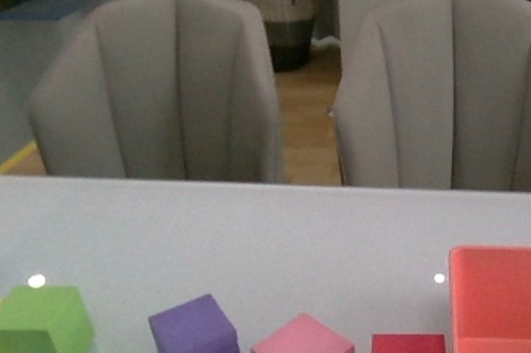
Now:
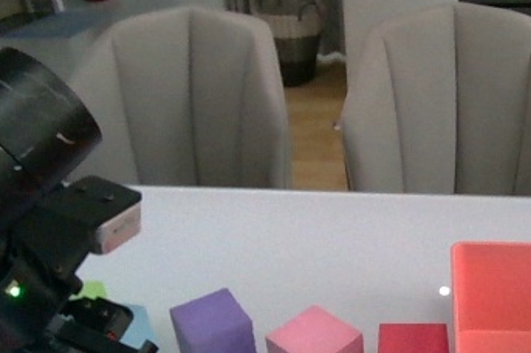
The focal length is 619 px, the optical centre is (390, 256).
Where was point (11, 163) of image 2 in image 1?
moved
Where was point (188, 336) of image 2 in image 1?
[167, 347]
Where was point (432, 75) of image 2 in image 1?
[429, 63]
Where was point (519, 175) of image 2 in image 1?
[518, 166]
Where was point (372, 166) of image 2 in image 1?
[366, 157]
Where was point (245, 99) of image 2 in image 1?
[234, 88]
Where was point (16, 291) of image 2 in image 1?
moved
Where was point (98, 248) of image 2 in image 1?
moved
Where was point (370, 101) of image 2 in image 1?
[364, 90]
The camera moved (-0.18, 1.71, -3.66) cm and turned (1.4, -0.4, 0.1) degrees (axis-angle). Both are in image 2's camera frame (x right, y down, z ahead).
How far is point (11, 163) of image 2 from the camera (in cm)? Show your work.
Same point in image 1: it moved, so can't triangulate
Estimated depth: about 27.3 cm
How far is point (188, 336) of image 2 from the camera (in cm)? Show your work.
Same point in image 1: (167, 347)
Lens distortion: small
Corrected for the turn = (167, 347) rotated by (-1.4, 0.4, -0.1) degrees = (171, 363)
Parallax in y = 363 - 336 = 27 px
Pixels from centre = 363 - 256 = 107 px
Depth = (focal length * move down - pixels from centre * move ahead) / parallax = (619 * 1.71 - 107 * (-3.66)) / 27 = (1058.49 - (-391.62)) / 27 = 1450.11 / 27 = 53.7 cm
